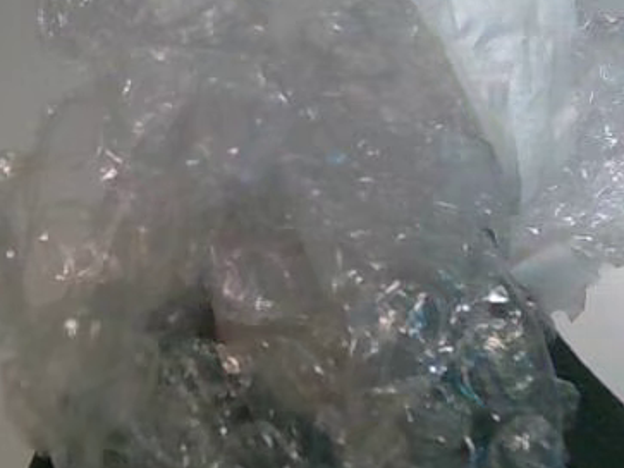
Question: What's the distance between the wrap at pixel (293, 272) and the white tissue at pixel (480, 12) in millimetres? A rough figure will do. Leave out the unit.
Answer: 43

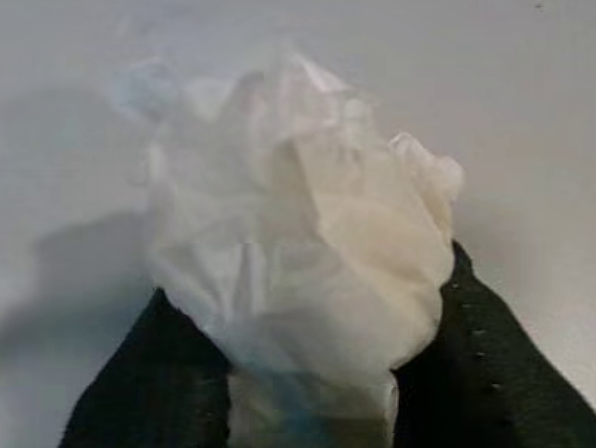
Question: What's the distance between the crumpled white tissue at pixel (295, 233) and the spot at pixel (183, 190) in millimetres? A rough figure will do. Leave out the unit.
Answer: 17

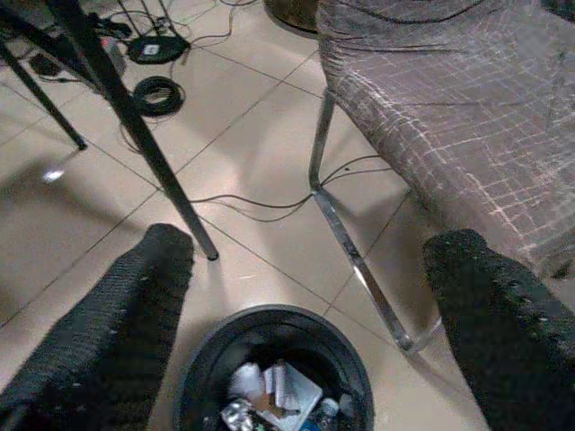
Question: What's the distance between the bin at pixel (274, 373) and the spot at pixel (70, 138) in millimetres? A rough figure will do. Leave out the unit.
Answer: 900

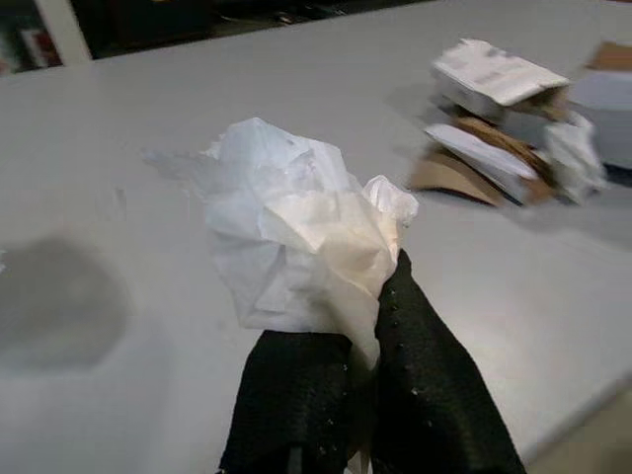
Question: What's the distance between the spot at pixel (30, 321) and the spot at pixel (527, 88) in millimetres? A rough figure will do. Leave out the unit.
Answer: 371

